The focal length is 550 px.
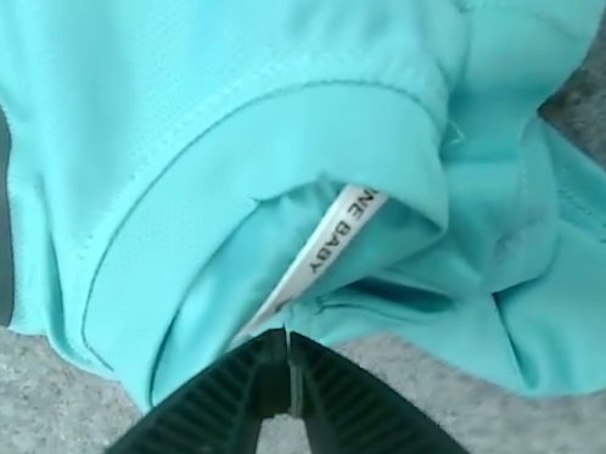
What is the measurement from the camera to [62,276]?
124 mm

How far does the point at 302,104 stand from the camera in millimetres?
103

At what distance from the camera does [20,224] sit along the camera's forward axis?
0.410ft

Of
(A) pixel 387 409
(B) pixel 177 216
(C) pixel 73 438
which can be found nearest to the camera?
(A) pixel 387 409

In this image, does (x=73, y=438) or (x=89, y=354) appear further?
(x=73, y=438)

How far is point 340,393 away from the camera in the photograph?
10.1cm

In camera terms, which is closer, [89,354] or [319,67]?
[319,67]

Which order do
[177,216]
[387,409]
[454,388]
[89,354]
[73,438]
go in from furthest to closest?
[73,438]
[454,388]
[89,354]
[177,216]
[387,409]

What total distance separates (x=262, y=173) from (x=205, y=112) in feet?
0.052

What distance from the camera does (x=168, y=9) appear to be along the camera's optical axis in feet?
0.347

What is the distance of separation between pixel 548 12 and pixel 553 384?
9.4cm

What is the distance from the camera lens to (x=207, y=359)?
4.69 inches

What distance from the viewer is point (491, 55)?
0.116 meters

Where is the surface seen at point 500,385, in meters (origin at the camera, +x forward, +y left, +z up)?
(0.150, -0.055, -0.044)

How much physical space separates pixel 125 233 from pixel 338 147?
0.049 metres

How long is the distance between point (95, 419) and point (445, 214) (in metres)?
0.142

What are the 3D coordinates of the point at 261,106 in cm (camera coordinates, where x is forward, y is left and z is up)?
(10.5, 0.8, 2.3)

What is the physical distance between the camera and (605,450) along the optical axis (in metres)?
0.166

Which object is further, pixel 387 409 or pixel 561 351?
pixel 561 351

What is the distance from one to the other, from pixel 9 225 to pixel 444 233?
96mm

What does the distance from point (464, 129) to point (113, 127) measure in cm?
7.3

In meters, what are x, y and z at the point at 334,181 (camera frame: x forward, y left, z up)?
(0.107, -0.006, 0.009)

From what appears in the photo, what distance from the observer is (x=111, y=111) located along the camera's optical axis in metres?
0.112
